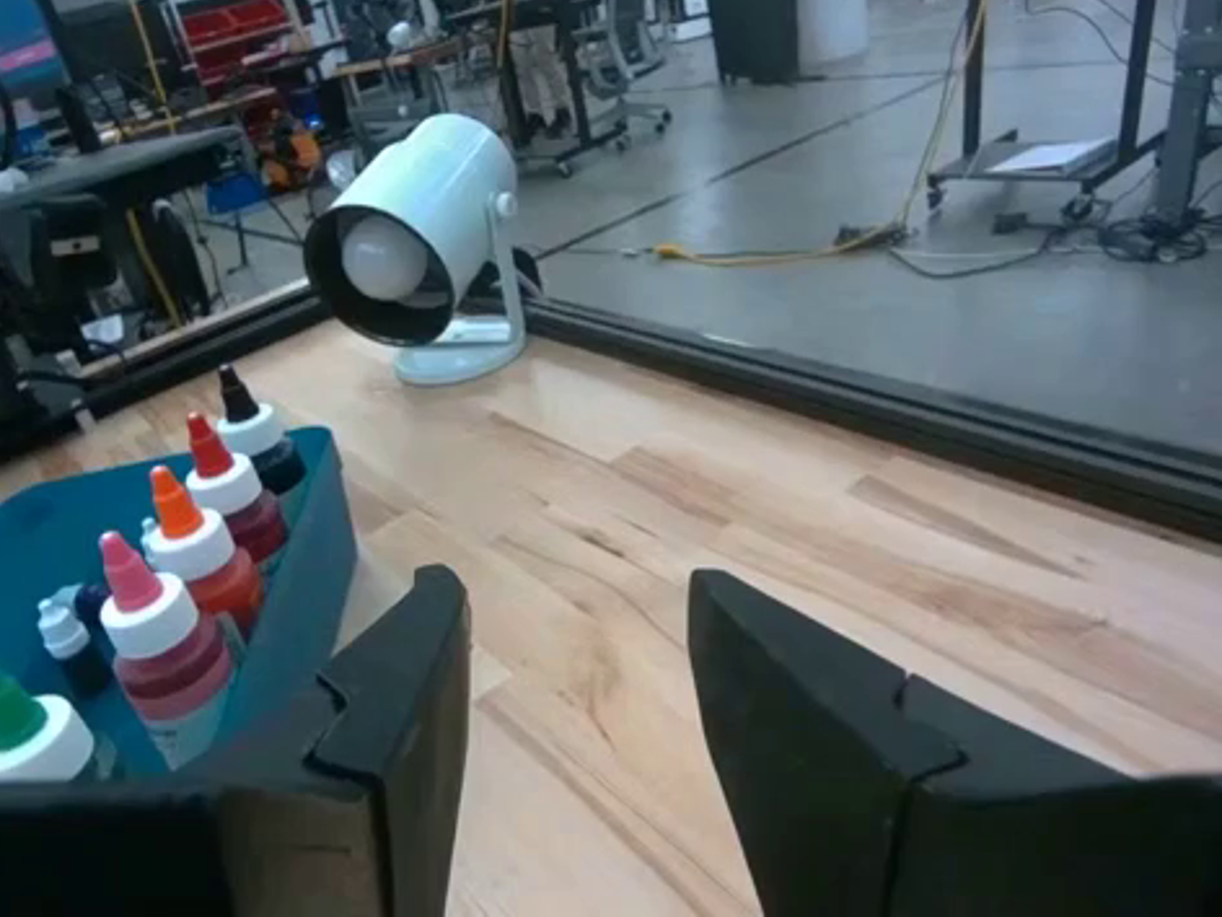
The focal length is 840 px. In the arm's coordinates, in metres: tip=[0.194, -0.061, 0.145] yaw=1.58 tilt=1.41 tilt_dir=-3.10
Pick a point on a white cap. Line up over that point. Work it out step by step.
White cap: at (63, 630)
Spot straight below the gripper: below the picture
Offset right in the picture ≈ -0.237 m
Offset up in the picture ≈ 0.202 m
Picture right, in the arm's axes = (cos(yaw), sin(yaw)) = (cos(1.58), sin(1.58)) = (-0.009, 1.000)
Picture up, in the arm's axes = (-sin(yaw), cos(yaw)) = (-1.000, -0.009)
Move = offset right · picture right + offset up · picture up = -0.237 · (-0.009, 1.000) + 0.202 · (-1.000, -0.009) = (-0.200, -0.239) m
Target = tip + move = (0.194, -0.061) + (-0.200, -0.239) = (-0.006, -0.300) m
Length of the move = √((-0.200)² + (-0.239)²) = 0.312 m
Already lined up (within 0.02 m)? 0.312 ≥ 0.02, so no
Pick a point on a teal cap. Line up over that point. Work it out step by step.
Teal cap: at (11, 713)
Spot straight below the gripper: below the picture
Offset right in the picture ≈ -0.150 m
Offset up in the picture ≈ 0.067 m
Picture right, in the arm's axes = (cos(yaw), sin(yaw)) = (cos(1.58), sin(1.58)) = (-0.009, 1.000)
Picture up, in the arm's axes = (-sin(yaw), cos(yaw)) = (-1.000, -0.009)
Move = offset right · picture right + offset up · picture up = -0.150 · (-0.009, 1.000) + 0.067 · (-1.000, -0.009) = (-0.066, -0.151) m
Target = tip + move = (0.194, -0.061) + (-0.066, -0.151) = (0.128, -0.212) m
Length of the move = √((-0.066)² + (-0.151)²) = 0.165 m
Already lined up (within 0.02 m)? 0.165 ≥ 0.02, so no
